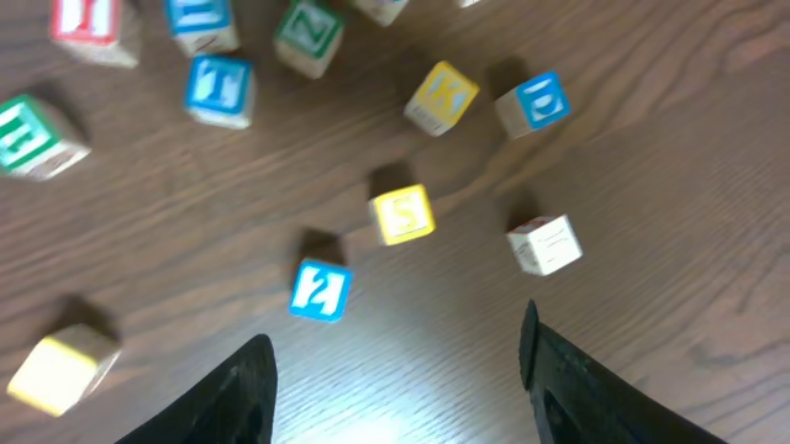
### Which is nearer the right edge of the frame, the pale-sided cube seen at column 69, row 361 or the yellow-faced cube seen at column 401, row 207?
The yellow-faced cube

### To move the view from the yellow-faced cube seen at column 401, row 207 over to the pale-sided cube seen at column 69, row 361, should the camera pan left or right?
Left

